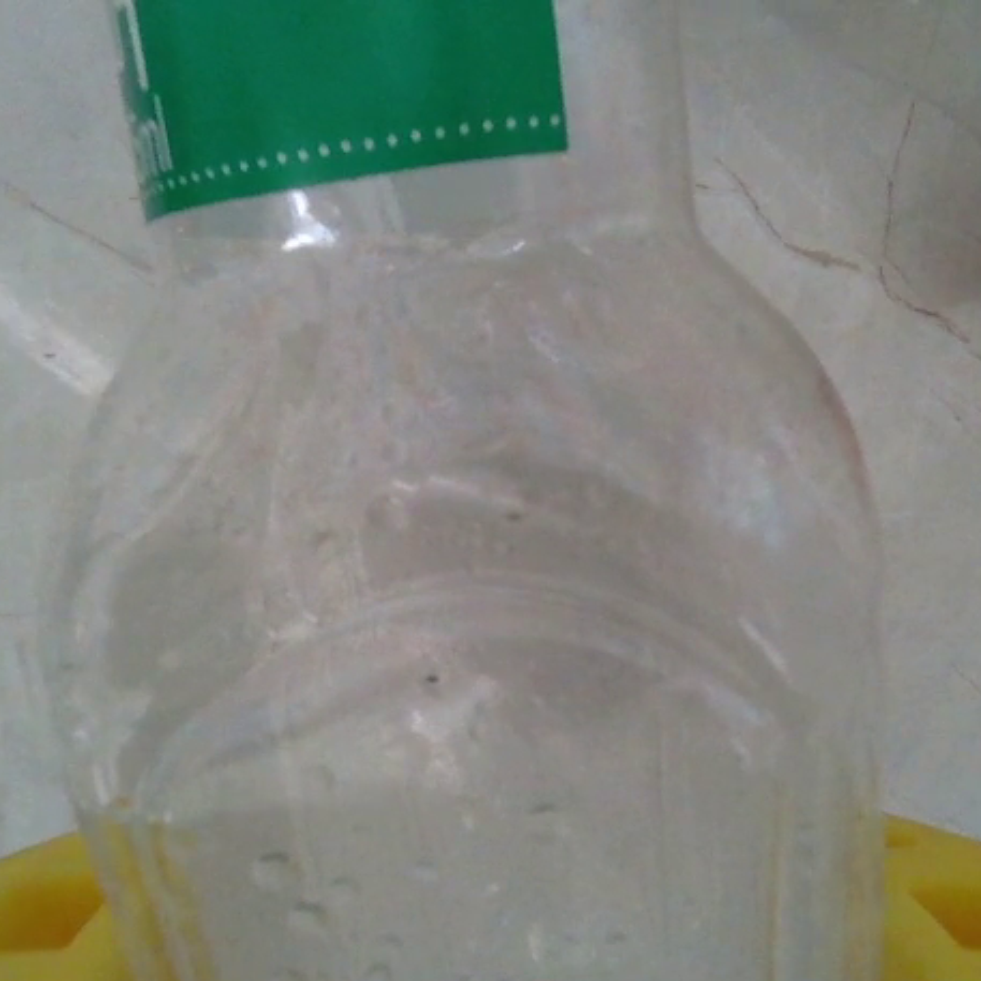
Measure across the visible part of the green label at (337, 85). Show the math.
Actual span: about 7.0 cm
Edges: (127, 110), (560, 60)
Apparent span = sqrt((560 - 127)^2 + (110 - 60)^2) = 436 px
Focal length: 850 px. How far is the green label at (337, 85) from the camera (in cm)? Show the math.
Distance = focal length * actual span / apparent span = 850 * 7.0 / 436 = 13.6 cm
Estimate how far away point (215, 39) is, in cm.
12.9
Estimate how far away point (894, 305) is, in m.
0.14
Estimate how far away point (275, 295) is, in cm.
14.6
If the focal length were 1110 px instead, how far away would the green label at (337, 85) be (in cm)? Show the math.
Distance = focal length * actual span / apparent span = 1110 * 7.0 / 436 = 17.8 cm
